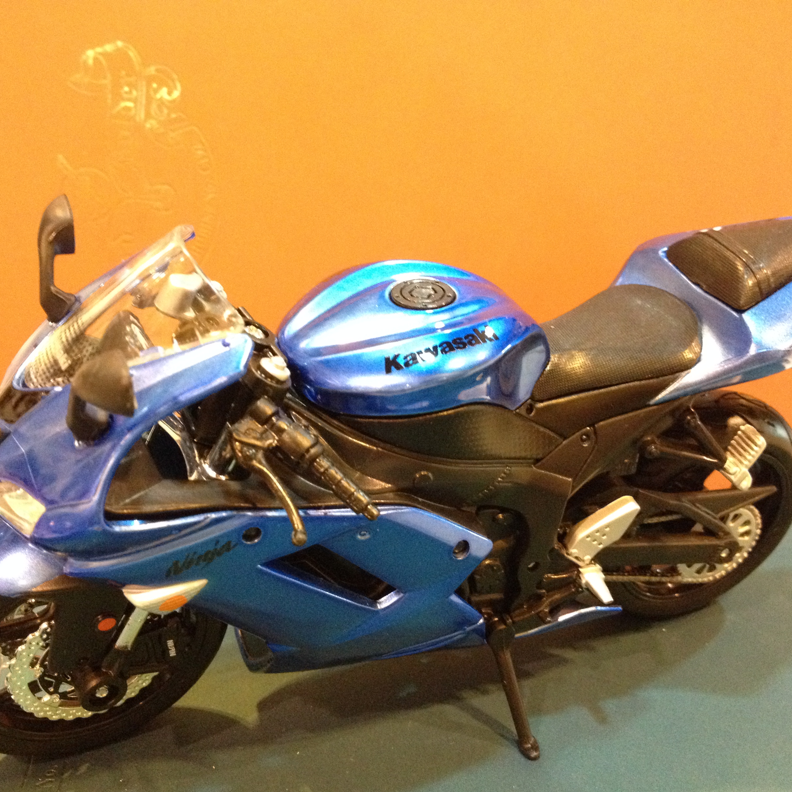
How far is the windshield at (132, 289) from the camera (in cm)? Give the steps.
Edges: (18, 388), (208, 280)
Real size ≈ 3.0 cm
Apparent size = √((208 − 18)² + (388 − 280)²) = 219 px
Focal length ≈ 1080 px
Distance = focal length × real size ÷ apparent size = 1080 × 3.0 ÷ 219 = 14.8 cm
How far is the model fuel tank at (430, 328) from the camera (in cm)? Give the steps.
Edges: (280, 350), (544, 331)
Real size ≈ 4.2 cm
Apparent size = √((544 − 280)² + (350 − 331)²) = 265 px
Distance = focal length × real size ÷ apparent size = 1080 × 4.2 ÷ 265 = 17.1 cm
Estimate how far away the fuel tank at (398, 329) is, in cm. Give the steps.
Edges: (279, 347), (542, 329)
Real size ≈ 4.2 cm
Apparent size = √((542 − 279)² + (347 − 329)²) = 264 px
Distance = focal length × real size ÷ apparent size = 1080 × 4.2 ÷ 264 = 17.2 cm
